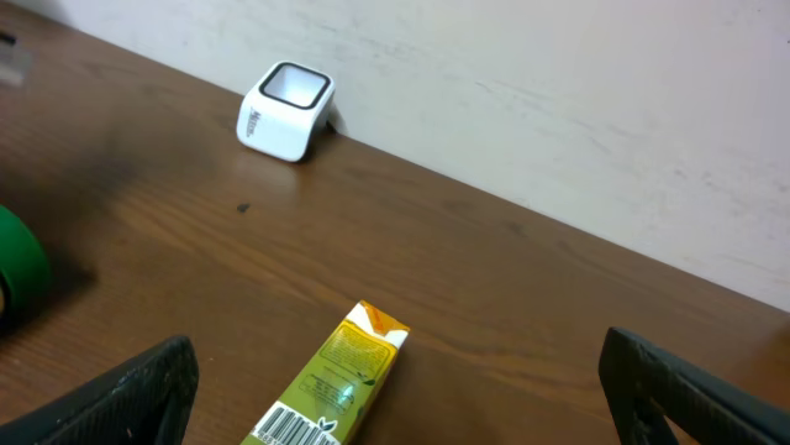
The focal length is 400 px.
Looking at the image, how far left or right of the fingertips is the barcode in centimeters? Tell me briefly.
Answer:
From here, 5.1 cm left.
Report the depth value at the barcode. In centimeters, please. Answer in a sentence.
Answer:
It's roughly 18.2 cm from the lens.
